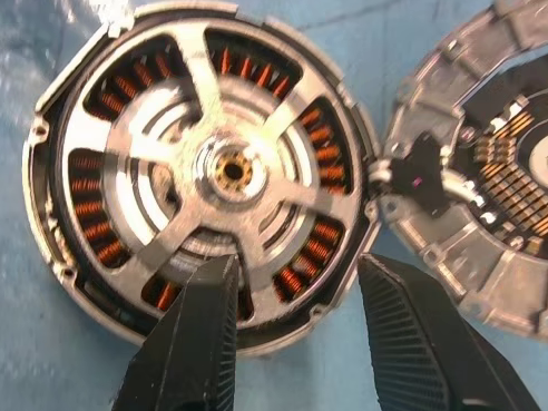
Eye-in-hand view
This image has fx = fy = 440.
From the spoked rotor at (221, 169) to point (255, 78) it is 25 mm.
The spoked rotor at (221, 169) lies at roughly 116 mm from the camera.
Judging by eye, point (444, 228) is 123 mm from the camera.
The camera sees point (255, 78) at a depth of 116 mm.
